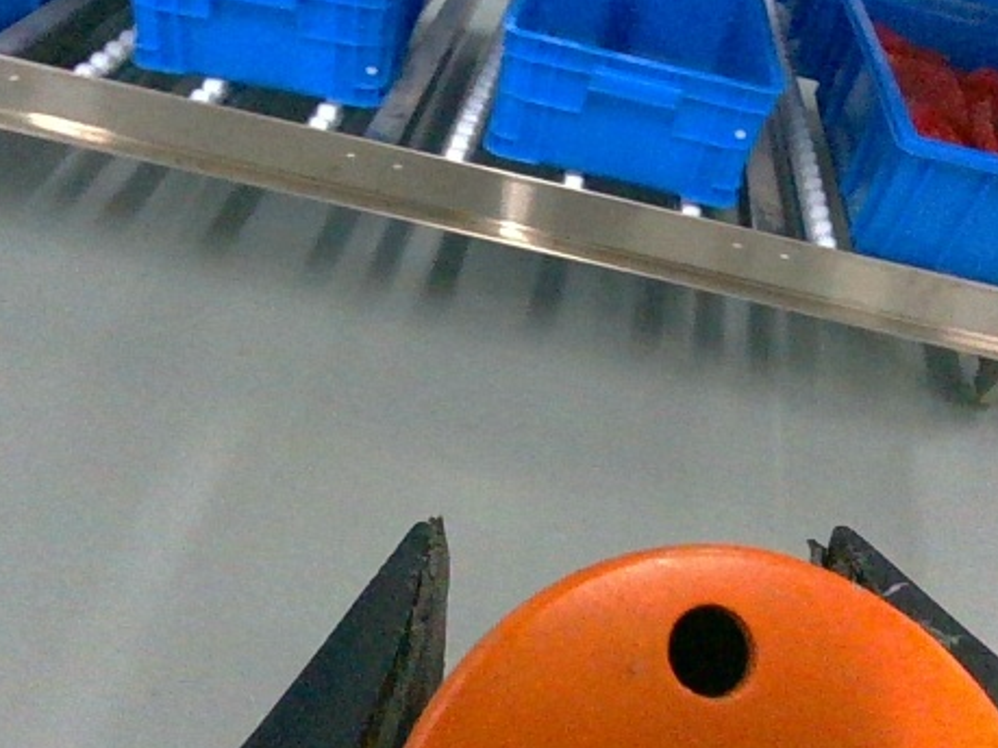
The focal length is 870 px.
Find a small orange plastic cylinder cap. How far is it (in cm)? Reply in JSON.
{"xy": [701, 686], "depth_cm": 6.5}
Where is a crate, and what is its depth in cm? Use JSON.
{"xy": [642, 77], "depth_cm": 97.9}
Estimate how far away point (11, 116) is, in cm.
106.3
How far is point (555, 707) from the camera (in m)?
0.06
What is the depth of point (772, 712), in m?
0.06
